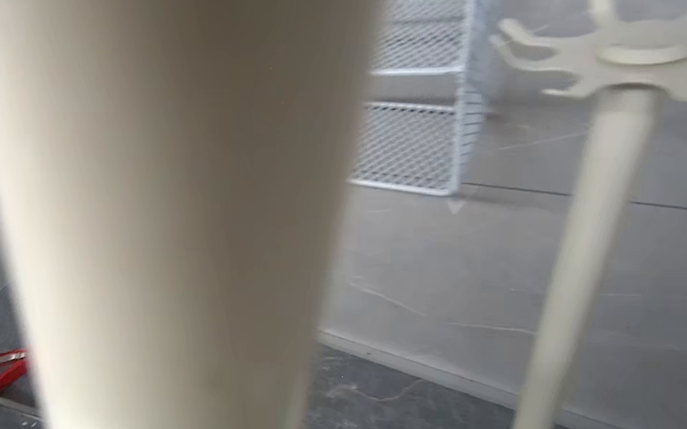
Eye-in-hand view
In camera coordinates, the spot at (574, 242) has a depth of 10 inches.
The camera sees the spot at (13, 423) at a depth of 20 inches.
Between the spot at (397, 282) and the spot at (662, 34), the one that comes first in depth is the spot at (662, 34).
Of the spot at (470, 56) and the spot at (461, 253), nearest the camera position is the spot at (470, 56).
The spot at (598, 413) lies at roughly 22 inches from the camera.
The actual distance between the spot at (461, 253) and the spot at (662, 34) is close to 13 inches.
The spot at (13, 423) and the spot at (397, 282) are 20 inches apart.
